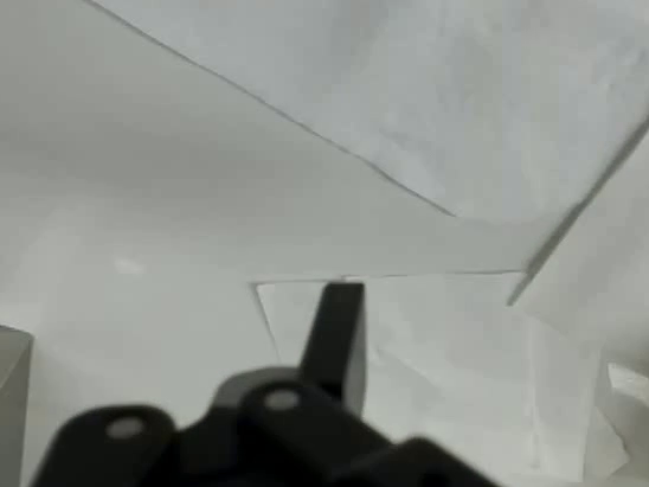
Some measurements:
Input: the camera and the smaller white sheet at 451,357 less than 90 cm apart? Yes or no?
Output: yes
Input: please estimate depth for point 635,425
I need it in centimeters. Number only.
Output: 42.7
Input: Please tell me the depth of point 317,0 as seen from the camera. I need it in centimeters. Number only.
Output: 31.5
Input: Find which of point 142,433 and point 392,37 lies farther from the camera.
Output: point 392,37
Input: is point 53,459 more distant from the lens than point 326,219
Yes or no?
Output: no
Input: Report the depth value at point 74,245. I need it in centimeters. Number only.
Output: 40.7
